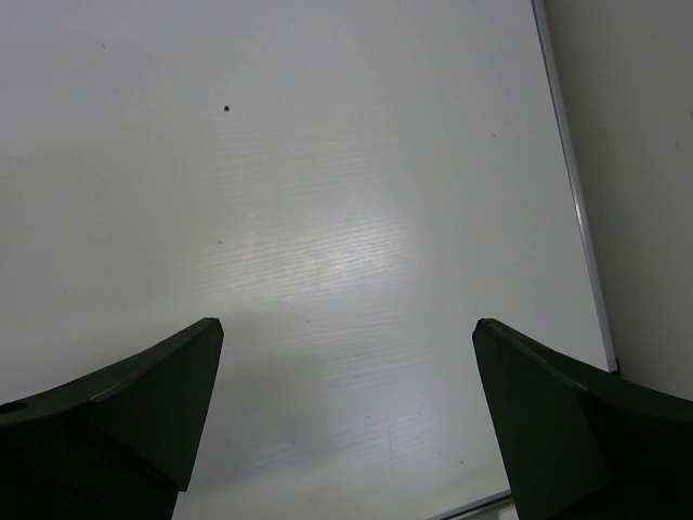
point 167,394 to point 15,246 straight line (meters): 0.24
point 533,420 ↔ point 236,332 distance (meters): 0.24
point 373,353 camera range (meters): 0.33
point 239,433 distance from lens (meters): 0.30
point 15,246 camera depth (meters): 0.27
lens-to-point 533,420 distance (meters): 0.10
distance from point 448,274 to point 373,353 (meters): 0.09
